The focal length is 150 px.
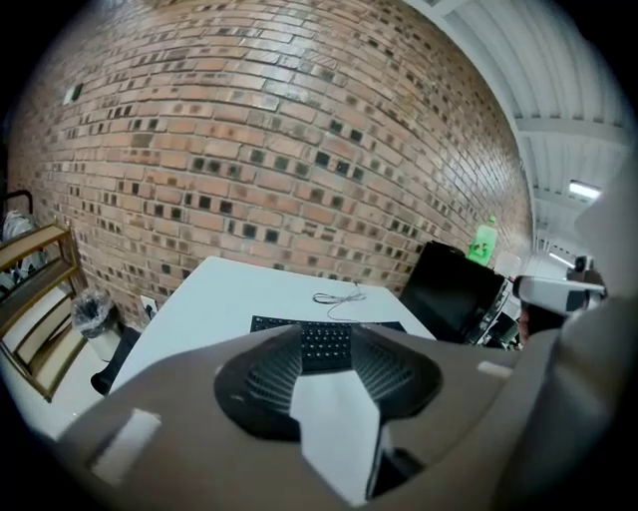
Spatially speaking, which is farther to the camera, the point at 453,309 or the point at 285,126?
the point at 453,309

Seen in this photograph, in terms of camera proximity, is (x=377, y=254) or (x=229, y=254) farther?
(x=377, y=254)

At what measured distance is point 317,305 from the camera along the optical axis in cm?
43.6

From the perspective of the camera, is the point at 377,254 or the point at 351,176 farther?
the point at 377,254

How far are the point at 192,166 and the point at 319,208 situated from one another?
0.442 meters

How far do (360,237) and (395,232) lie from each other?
17.2cm

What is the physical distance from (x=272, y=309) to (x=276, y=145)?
47.7 centimetres

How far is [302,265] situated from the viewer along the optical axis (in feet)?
1.868

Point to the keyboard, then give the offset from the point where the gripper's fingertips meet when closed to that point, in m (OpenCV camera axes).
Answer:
[329,342], offset (0.008, 0.133, 0.178)

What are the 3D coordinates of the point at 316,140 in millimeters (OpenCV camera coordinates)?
(-17, -361, 410)

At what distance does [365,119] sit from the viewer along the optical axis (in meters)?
0.407

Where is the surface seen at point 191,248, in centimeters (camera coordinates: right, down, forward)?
(-46.6, -2.2, 44.0)

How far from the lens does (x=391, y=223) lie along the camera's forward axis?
588 millimetres

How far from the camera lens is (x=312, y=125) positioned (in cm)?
38.7

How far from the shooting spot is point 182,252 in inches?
17.13

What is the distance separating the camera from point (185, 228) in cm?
41.0

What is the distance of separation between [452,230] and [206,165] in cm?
116.7

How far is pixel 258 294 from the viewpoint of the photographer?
1.285ft
